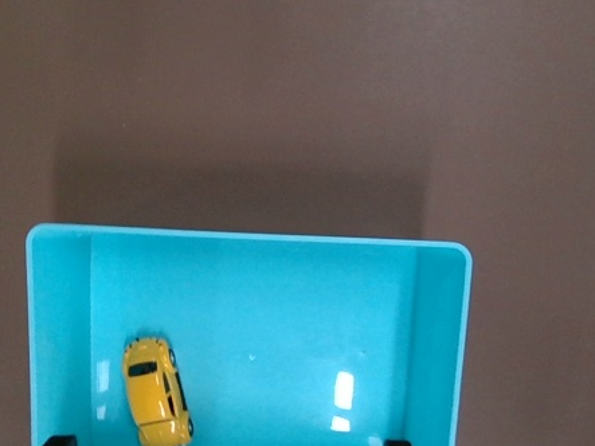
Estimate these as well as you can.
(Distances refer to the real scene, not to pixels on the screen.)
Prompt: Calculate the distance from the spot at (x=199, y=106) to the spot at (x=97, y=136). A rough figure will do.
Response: Approximately 9 cm

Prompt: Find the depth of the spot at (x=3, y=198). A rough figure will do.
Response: Approximately 46 cm

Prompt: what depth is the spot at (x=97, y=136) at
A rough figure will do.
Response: Approximately 46 cm

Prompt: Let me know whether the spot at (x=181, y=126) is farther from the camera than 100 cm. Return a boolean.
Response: False

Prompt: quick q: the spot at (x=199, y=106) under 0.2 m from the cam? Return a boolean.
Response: False

